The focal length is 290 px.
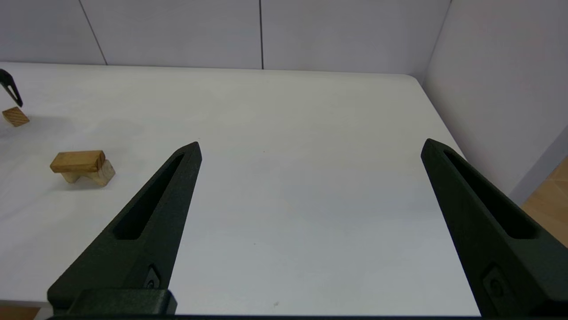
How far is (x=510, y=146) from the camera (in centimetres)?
38.0

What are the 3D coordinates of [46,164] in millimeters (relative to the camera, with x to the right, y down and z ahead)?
(-356, 5, 425)

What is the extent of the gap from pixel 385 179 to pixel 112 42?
2.091ft

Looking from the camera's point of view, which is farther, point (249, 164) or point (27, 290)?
point (249, 164)

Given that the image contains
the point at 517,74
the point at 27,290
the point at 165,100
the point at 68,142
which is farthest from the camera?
the point at 165,100

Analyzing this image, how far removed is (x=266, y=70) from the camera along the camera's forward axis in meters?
0.650

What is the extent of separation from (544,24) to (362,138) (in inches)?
9.92

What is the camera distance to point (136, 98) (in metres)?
0.566

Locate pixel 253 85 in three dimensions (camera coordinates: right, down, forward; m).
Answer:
(-0.066, -0.159, 0.602)

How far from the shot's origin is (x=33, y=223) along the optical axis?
0.347 metres

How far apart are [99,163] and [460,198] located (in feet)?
1.345

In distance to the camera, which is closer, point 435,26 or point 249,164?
point 249,164

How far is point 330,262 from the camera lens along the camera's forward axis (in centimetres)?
30.7

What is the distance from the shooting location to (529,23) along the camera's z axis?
13.98 inches

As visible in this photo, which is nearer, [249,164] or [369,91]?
[249,164]

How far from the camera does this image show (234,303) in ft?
0.902

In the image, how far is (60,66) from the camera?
0.675m

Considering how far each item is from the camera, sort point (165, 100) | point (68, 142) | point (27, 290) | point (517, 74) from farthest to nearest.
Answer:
point (165, 100) → point (68, 142) → point (517, 74) → point (27, 290)

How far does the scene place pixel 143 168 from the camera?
416 mm

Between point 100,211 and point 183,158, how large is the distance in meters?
0.324

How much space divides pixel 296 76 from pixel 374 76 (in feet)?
0.564

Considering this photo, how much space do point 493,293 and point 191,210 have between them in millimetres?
330

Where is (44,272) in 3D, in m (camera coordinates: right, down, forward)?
(-0.253, 0.117, 0.300)
